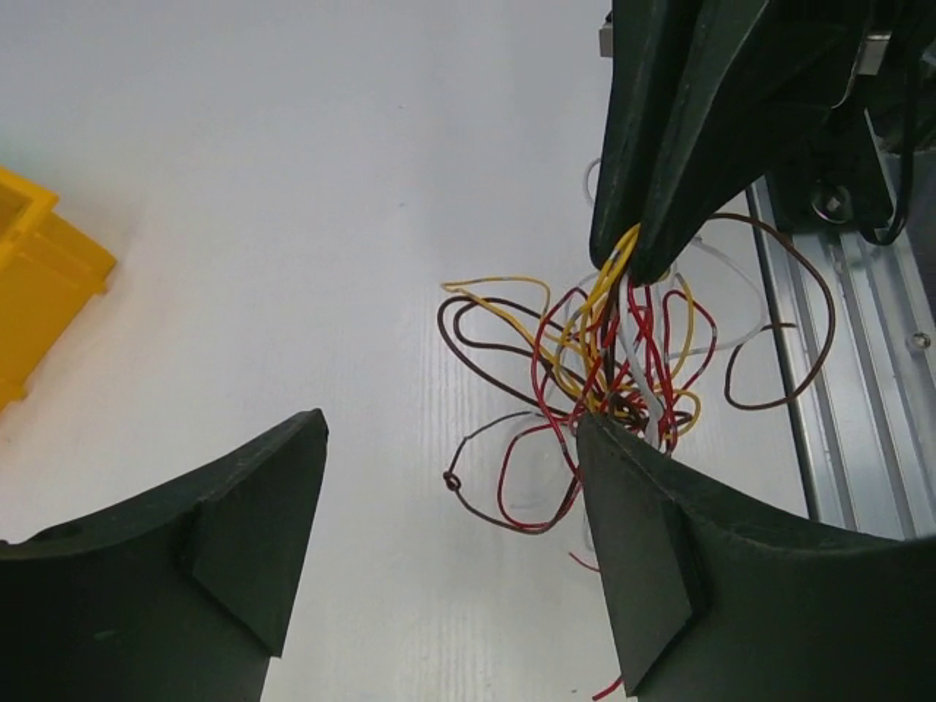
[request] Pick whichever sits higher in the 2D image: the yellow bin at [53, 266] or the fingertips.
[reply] In the 2D image, the yellow bin at [53, 266] appears higher than the fingertips.
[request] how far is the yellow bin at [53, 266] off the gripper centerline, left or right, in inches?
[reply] About 10.5 inches left, I think.
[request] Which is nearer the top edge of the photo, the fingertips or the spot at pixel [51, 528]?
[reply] The fingertips are closer to the top edge than the spot at pixel [51, 528].
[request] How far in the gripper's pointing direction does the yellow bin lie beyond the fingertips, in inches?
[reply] Estimated 7.8 inches.
